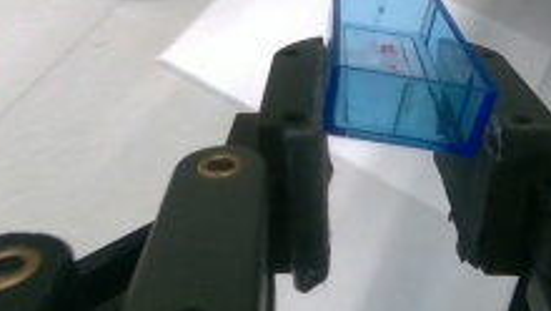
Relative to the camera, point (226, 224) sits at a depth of 2.7 in.
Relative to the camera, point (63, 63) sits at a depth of 9.2 in.
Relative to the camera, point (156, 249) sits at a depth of 2.5 in.
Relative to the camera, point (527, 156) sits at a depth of 3.2 in.
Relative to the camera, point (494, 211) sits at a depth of 3.4 in.
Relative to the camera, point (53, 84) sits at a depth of 9.0 in.
